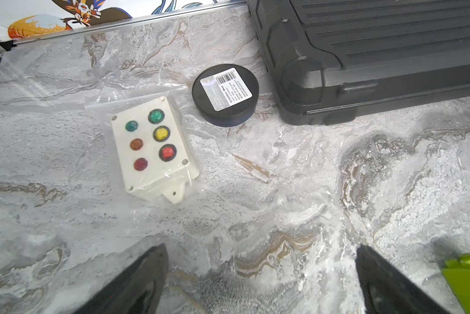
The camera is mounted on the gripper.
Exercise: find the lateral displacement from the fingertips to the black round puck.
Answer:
0.053 metres to the left
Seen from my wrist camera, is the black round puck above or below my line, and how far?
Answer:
0.031 metres up
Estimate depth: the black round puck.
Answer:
0.250 metres
